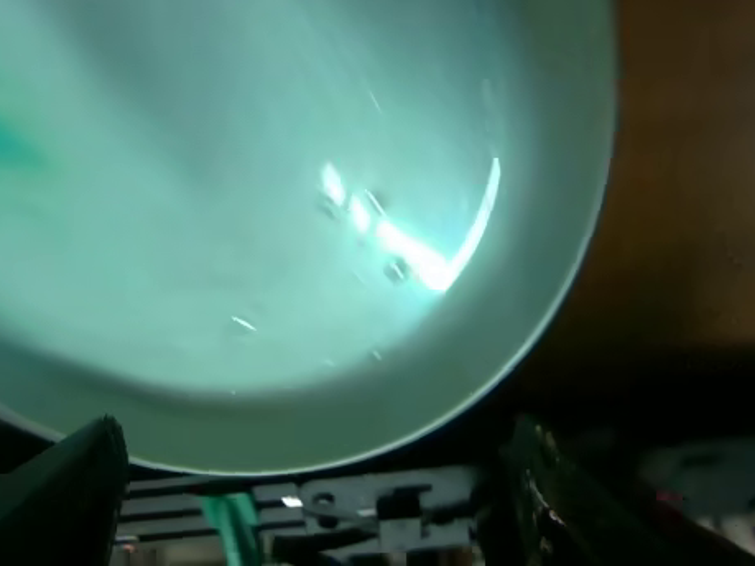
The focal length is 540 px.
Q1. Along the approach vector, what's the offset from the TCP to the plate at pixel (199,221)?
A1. About 6.2 cm.

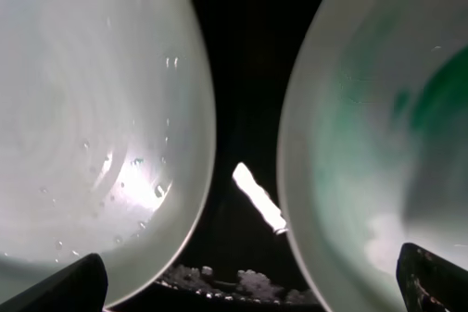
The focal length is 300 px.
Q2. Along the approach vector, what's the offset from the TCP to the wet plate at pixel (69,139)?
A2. About 4.0 cm.

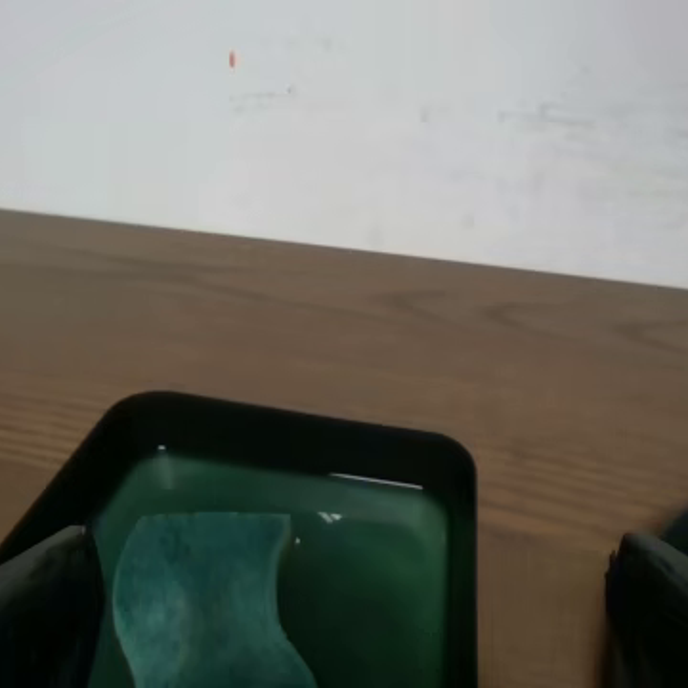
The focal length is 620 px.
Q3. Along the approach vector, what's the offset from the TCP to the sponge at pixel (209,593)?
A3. About 10.3 cm.

